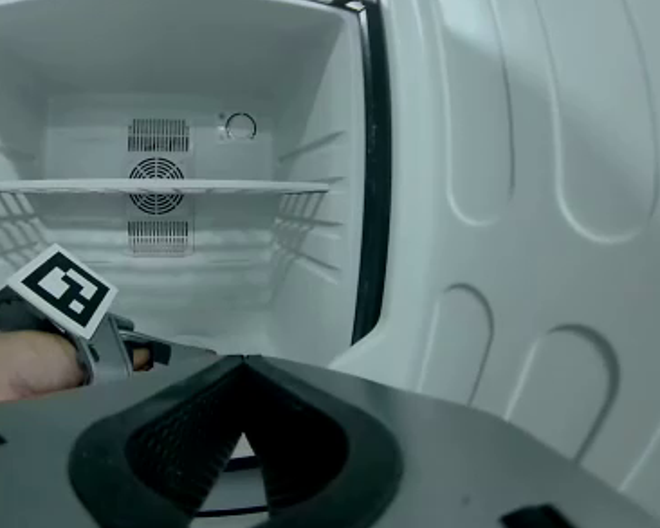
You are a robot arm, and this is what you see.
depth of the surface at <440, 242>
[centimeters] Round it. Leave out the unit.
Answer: 15
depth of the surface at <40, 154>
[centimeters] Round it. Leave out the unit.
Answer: 21
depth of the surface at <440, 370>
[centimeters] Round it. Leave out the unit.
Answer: 16
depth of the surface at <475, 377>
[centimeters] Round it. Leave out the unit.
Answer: 14
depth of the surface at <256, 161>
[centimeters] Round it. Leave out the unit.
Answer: 37
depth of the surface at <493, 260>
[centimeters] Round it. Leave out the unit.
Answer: 13
